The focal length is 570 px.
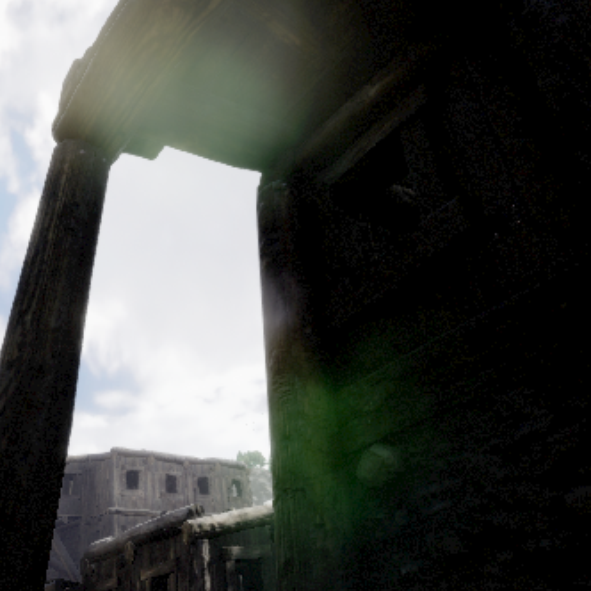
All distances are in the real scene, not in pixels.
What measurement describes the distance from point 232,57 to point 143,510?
2728cm

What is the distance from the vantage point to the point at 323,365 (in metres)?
4.28

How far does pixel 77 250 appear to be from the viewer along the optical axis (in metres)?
3.33

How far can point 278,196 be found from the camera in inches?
198

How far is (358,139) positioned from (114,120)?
2021mm

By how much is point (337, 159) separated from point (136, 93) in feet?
6.77

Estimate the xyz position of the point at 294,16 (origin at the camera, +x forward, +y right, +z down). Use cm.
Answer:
(406, -1, -205)

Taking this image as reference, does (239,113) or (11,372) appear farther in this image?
(239,113)

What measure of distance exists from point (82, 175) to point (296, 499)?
2.53 m

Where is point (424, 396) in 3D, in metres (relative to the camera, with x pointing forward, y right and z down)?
(3.61, 0.73, 0.57)

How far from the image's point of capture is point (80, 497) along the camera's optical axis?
28.1 m

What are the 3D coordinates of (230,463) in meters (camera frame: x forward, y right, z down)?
(33.33, -3.88, 9.41)

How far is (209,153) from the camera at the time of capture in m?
5.05

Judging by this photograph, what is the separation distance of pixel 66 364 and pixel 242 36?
9.26 ft

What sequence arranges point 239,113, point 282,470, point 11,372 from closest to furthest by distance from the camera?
point 11,372 → point 282,470 → point 239,113

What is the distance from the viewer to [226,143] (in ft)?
16.6

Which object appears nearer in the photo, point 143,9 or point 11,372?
point 11,372

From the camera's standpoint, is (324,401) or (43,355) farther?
(324,401)

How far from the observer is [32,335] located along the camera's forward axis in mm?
2981

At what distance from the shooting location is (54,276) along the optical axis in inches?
125

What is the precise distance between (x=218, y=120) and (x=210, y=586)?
955cm

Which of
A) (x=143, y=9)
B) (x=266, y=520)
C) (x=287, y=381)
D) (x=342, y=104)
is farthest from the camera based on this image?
(x=266, y=520)

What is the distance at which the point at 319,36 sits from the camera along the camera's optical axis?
427cm
